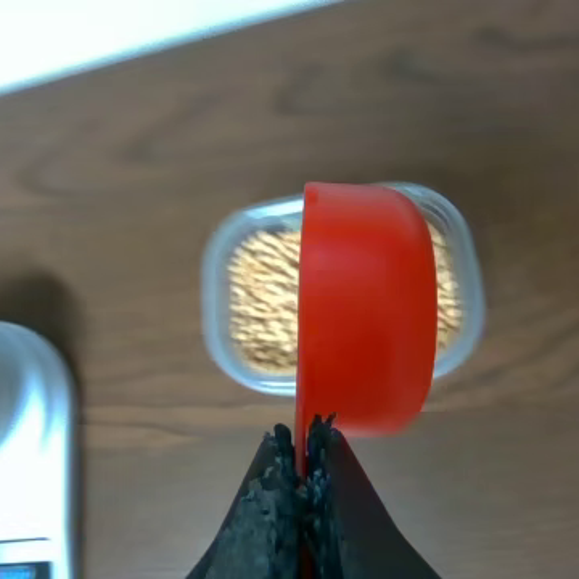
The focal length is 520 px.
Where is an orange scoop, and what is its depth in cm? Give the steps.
Location: (365, 242)
Edges: (299, 328), (434, 332)
Apparent span = √((434 − 299)² + (332 − 328)²) = 135 px
True span ≈ 2.8 cm
Depth = focal length × true span ÷ apparent span = 520 × 2.8 ÷ 135 = 10.8 cm
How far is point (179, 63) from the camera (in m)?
0.468
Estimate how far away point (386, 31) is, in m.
0.429
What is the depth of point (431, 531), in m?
0.327
